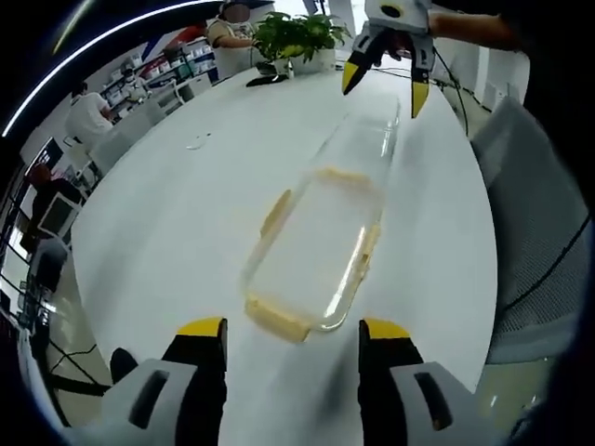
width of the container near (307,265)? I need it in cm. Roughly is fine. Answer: Roughly 11 cm.
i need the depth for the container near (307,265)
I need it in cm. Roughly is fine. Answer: I'd say 19 cm.
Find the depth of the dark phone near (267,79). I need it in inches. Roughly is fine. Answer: I'd say 25 in.
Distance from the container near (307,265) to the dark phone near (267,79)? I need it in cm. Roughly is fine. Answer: ~79 cm
